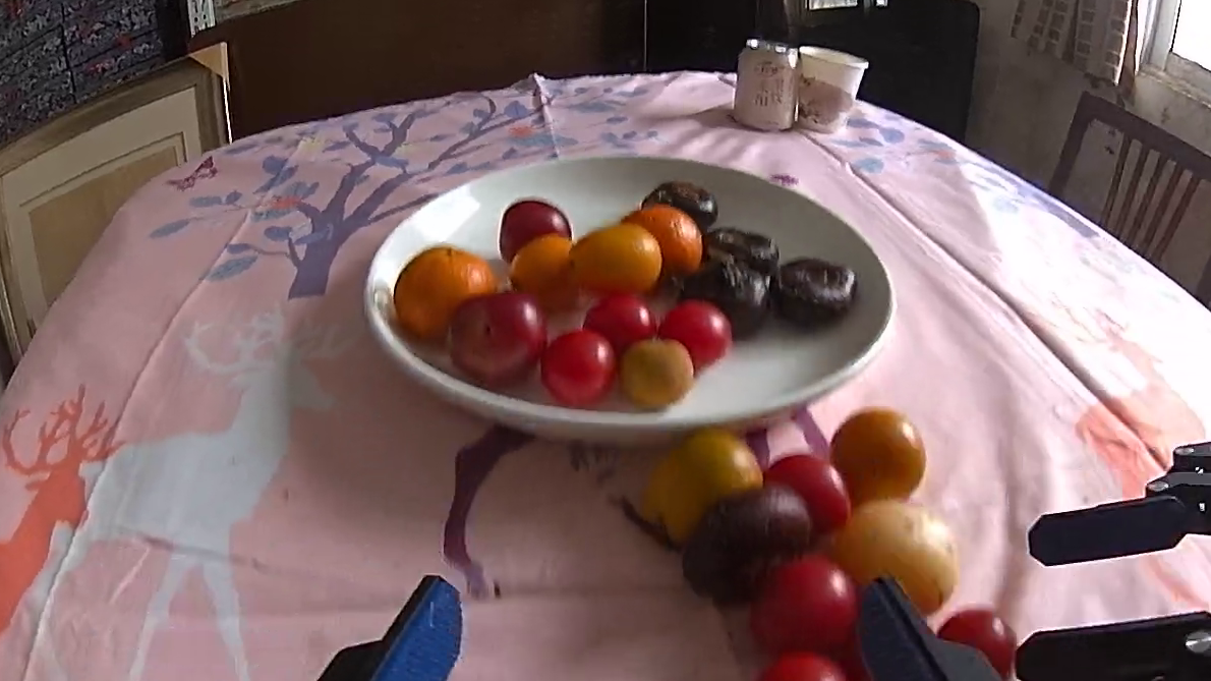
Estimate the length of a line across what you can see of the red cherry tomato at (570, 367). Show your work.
Real size: about 2.9 cm
Edge pixels: (540, 367), (616, 367)
Size in the image = 616 - 540 = 76 px
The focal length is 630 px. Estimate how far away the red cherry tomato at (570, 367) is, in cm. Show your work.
Distance = focal length * real size / size in the image = 630 * 2.9 / 76 = 24.0 cm
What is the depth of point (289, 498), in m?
0.211
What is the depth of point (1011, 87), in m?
1.353
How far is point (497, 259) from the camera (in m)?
0.335
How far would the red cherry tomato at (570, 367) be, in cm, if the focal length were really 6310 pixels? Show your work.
Distance = focal length * real size / size in the image = 6310 * 2.9 / 76 = 240.8 cm
